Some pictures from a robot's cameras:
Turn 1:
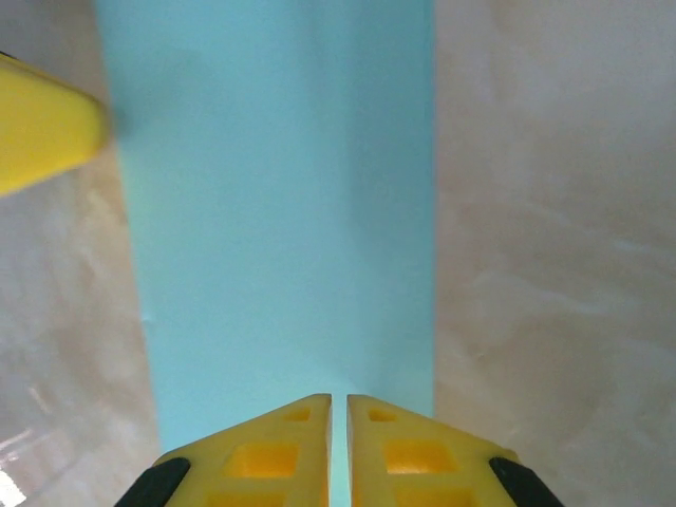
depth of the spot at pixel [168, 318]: 14cm
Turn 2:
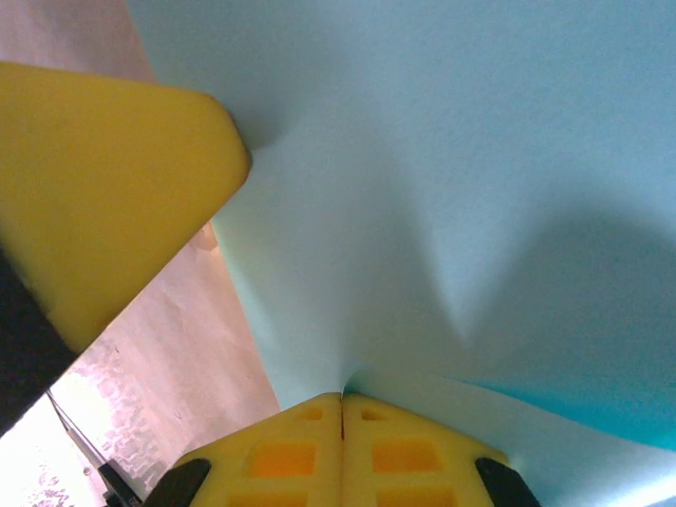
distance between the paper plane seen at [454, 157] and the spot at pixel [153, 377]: 18cm
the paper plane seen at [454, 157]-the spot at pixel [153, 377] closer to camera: the paper plane seen at [454, 157]
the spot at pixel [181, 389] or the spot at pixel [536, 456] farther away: the spot at pixel [181, 389]
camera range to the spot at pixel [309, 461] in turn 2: 7cm
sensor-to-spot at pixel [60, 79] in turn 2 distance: 5cm
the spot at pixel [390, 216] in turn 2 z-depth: 7cm
